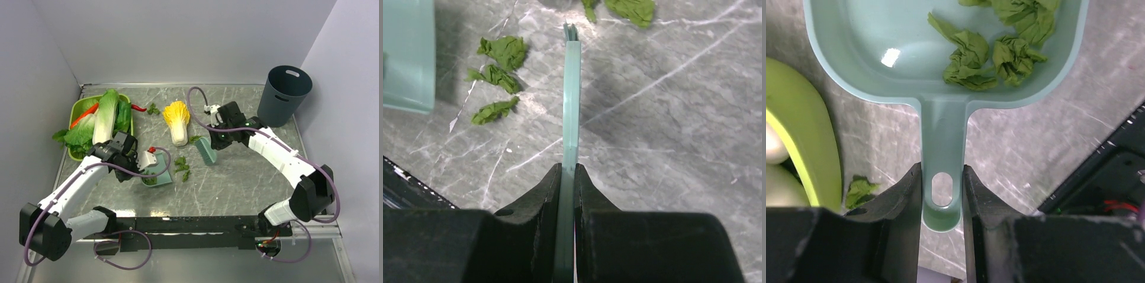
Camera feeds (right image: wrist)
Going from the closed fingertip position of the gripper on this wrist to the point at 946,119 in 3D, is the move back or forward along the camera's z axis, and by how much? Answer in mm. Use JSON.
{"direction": "back", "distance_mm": 23}

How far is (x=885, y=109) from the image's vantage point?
232mm

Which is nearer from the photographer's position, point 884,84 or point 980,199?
point 980,199

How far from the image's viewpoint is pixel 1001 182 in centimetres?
26.9

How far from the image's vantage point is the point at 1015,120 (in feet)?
0.725

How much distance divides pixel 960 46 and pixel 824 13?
0.241 feet

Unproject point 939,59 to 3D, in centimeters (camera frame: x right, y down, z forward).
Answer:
(-1.0, -5.2, 14.3)

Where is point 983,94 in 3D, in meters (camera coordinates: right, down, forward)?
(0.016, -0.028, 0.132)

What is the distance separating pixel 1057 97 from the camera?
7.97 inches

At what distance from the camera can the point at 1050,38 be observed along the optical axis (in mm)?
128

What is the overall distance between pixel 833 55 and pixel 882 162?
0.169m

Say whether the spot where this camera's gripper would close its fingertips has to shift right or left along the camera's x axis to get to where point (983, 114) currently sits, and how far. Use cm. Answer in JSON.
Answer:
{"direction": "right", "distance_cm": 3.3}

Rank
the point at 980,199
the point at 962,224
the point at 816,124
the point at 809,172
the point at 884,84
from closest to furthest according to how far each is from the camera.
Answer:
the point at 980,199
the point at 884,84
the point at 809,172
the point at 816,124
the point at 962,224

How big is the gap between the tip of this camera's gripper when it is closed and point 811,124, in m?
0.131

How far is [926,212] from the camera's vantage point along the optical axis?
14.4cm

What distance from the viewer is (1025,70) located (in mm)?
130

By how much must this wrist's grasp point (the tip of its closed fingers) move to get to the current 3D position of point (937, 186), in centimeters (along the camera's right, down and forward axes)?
(-1.5, 3.6, 13.7)

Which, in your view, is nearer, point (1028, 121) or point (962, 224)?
point (1028, 121)

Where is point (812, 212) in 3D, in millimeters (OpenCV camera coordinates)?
(-22, 11, 35)

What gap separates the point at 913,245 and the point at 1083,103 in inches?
7.25

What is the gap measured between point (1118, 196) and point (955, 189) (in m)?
0.207

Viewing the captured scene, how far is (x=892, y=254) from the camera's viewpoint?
65mm

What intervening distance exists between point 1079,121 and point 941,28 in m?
0.154

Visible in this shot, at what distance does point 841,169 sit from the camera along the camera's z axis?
0.289 m

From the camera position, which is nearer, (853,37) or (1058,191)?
(853,37)

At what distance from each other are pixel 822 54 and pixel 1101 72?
19.9 centimetres

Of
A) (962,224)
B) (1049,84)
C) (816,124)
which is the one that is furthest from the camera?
(962,224)
